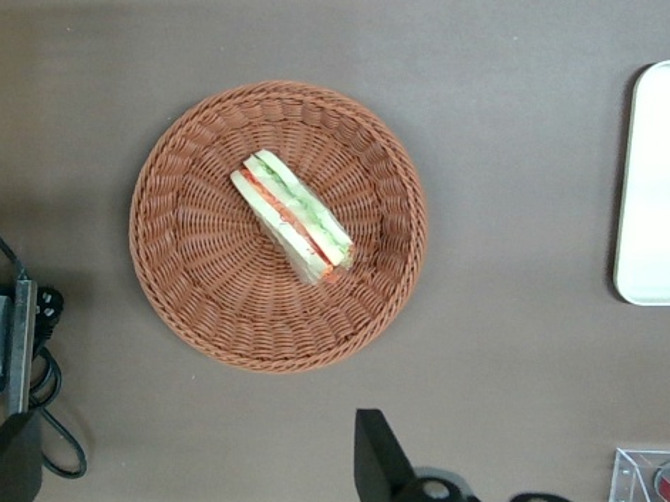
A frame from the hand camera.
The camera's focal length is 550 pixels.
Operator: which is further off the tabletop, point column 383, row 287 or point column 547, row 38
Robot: point column 383, row 287
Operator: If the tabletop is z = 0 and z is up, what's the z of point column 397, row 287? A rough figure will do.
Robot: ~5 centimetres
